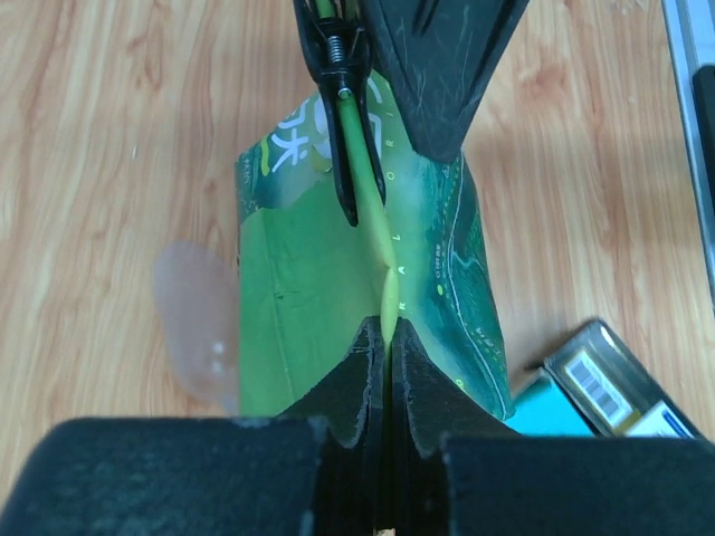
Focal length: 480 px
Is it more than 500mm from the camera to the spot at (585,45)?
No

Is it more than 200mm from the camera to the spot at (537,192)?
Yes

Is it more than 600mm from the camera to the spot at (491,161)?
No

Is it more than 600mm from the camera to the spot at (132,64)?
No

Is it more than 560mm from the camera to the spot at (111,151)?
No

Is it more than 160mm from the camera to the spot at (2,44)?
Yes

